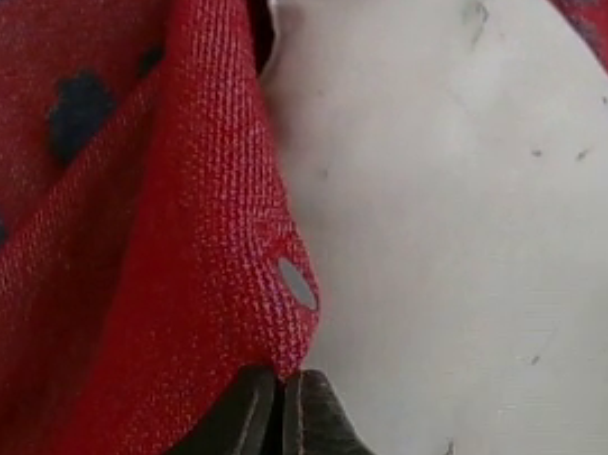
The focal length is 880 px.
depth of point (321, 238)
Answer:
0.190 m
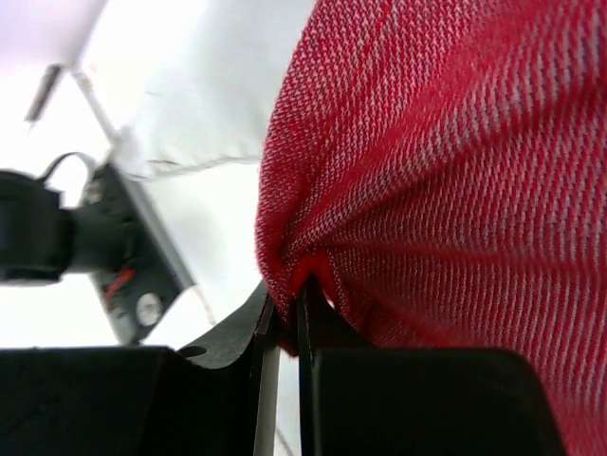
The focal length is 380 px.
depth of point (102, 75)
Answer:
0.442 m
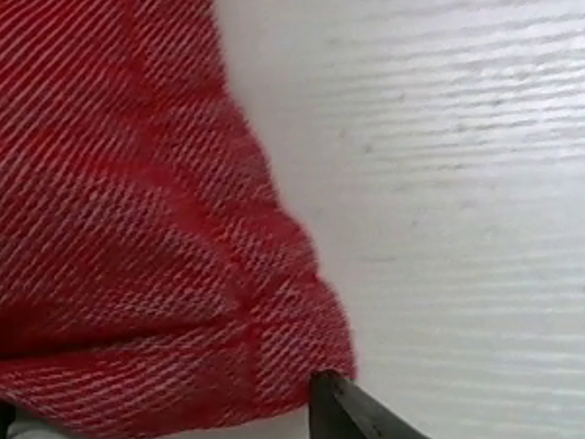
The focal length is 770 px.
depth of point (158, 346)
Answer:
0.125 m
